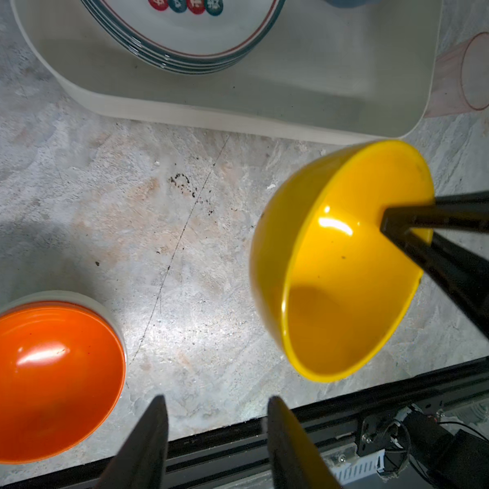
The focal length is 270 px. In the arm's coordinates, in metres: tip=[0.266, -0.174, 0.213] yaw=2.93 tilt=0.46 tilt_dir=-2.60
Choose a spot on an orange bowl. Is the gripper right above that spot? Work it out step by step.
Orange bowl: pixel (31, 381)
Where the gripper would land: (145, 272)
Offset right in the picture ≈ -0.095 m
Offset up in the picture ≈ -0.062 m
Picture right, in the arm's axes = (cos(yaw), sin(yaw)) = (cos(2.93), sin(2.93)) = (-0.978, 0.210)
Picture up, in the arm's axes = (-sin(yaw), cos(yaw)) = (-0.210, -0.978)
Move = offset right × picture right + offset up × picture up = -0.095 × (-0.978, 0.210) + (-0.062) × (-0.210, -0.978) = (0.106, 0.041) m
Goal = tip + move = (0.266, -0.174) + (0.106, 0.041) = (0.372, -0.133) m
Distance to move = √(0.106² + 0.041²) = 0.114 m
Lined up (within 0.02 m)? 0.114 ≥ 0.02, so no
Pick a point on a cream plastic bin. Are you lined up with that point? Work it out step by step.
Cream plastic bin: pixel (212, 114)
Where the gripper would land: (145, 272)
Offset right in the picture ≈ 0.047 m
Offset up in the picture ≈ 0.129 m
Picture right, in the arm's axes = (cos(yaw), sin(yaw)) = (cos(2.93), sin(2.93)) = (-0.978, 0.210)
Picture up, in the arm's axes = (-sin(yaw), cos(yaw)) = (-0.210, -0.978)
Move = offset right × picture right + offset up × picture up = 0.047 × (-0.978, 0.210) + 0.129 × (-0.210, -0.978) = (-0.073, -0.116) m
Goal = tip + move = (0.266, -0.174) + (-0.073, -0.116) = (0.193, -0.290) m
Distance to move = √((-0.073)² + (-0.116)²) = 0.137 m
Lined up (within 0.02 m)? 0.137 ≥ 0.02, so no
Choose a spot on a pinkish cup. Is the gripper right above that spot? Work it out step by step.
Pinkish cup: pixel (465, 76)
Where the gripper would land: (145, 272)
Offset right in the picture ≈ 0.330 m
Offset up in the picture ≈ 0.189 m
Picture right, in the arm's axes = (cos(yaw), sin(yaw)) = (cos(2.93), sin(2.93)) = (-0.978, 0.210)
Picture up, in the arm's axes = (-sin(yaw), cos(yaw)) = (-0.210, -0.978)
Move = offset right × picture right + offset up × picture up = 0.330 × (-0.978, 0.210) + 0.189 × (-0.210, -0.978) = (-0.362, -0.116) m
Goal = tip + move = (0.266, -0.174) + (-0.362, -0.116) = (-0.096, -0.290) m
Distance to move = √((-0.362)² + (-0.116)²) = 0.380 m
Lined up (within 0.02 m)? 0.380 ≥ 0.02, so no
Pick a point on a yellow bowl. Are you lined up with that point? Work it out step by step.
Yellow bowl: pixel (338, 271)
Where the gripper would land: (145, 272)
Offset right in the picture ≈ 0.107 m
Offset up in the picture ≈ 0.024 m
Picture right, in the arm's axes = (cos(yaw), sin(yaw)) = (cos(2.93), sin(2.93)) = (-0.978, 0.210)
Picture up, in the arm's axes = (-sin(yaw), cos(yaw)) = (-0.210, -0.978)
Move = offset right × picture right + offset up × picture up = 0.107 × (-0.978, 0.210) + 0.024 × (-0.210, -0.978) = (-0.110, -0.001) m
Goal = tip + move = (0.266, -0.174) + (-0.110, -0.001) = (0.156, -0.175) m
Distance to move = √((-0.110)² + (-0.001)²) = 0.110 m
Lined up (within 0.02 m)? 0.110 ≥ 0.02, so no
